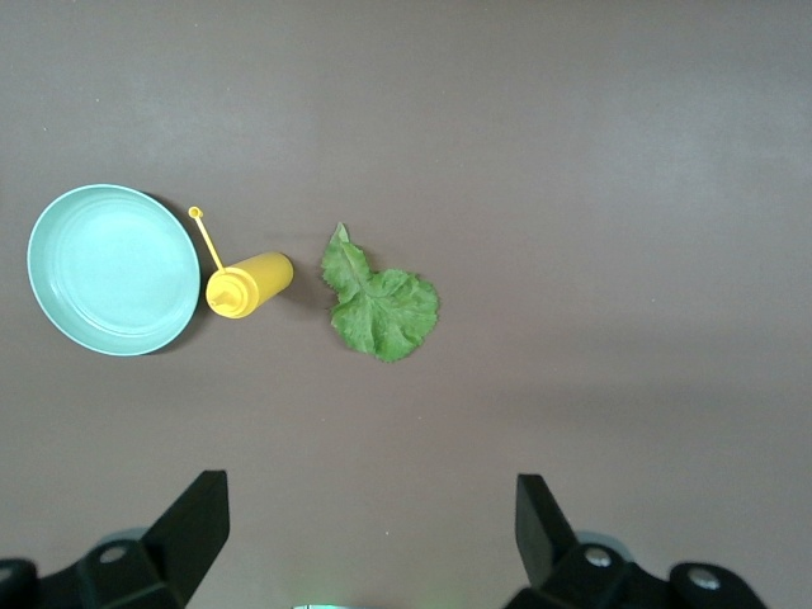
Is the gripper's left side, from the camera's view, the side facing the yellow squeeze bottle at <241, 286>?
Yes.
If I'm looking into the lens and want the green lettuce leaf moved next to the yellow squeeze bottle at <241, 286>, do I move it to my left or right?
Right.
